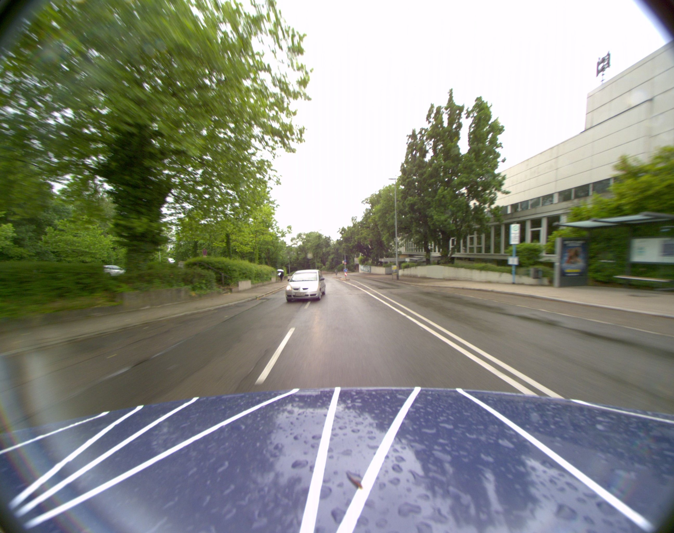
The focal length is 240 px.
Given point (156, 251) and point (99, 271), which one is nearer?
point (99, 271)

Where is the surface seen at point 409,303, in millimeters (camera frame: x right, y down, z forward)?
(3195, 1515, 10550)

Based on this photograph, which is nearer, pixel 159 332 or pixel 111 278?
pixel 159 332

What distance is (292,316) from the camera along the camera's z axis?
833 cm

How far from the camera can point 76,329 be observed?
673 centimetres

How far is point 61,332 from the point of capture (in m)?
6.39

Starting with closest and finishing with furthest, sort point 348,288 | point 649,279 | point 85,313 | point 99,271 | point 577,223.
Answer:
point 85,313, point 99,271, point 649,279, point 577,223, point 348,288

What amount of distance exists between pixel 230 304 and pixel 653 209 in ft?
57.1

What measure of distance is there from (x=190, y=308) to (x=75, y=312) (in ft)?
11.1

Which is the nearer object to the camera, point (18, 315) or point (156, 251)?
point (18, 315)

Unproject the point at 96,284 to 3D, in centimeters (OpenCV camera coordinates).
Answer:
(-851, 53, 834)

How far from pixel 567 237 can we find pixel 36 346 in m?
21.6

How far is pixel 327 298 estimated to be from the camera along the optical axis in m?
12.9

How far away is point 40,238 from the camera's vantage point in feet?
137

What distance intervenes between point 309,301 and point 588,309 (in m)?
10.1

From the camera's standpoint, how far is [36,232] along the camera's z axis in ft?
142

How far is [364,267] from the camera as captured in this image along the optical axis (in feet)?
191

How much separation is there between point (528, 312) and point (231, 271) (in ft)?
52.5

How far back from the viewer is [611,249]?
10.5m

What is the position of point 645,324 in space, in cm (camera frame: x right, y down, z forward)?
(757, 137, 583)

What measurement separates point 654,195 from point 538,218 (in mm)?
10960

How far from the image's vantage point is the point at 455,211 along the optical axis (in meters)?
17.4

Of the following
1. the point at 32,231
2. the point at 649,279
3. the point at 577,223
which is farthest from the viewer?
the point at 32,231
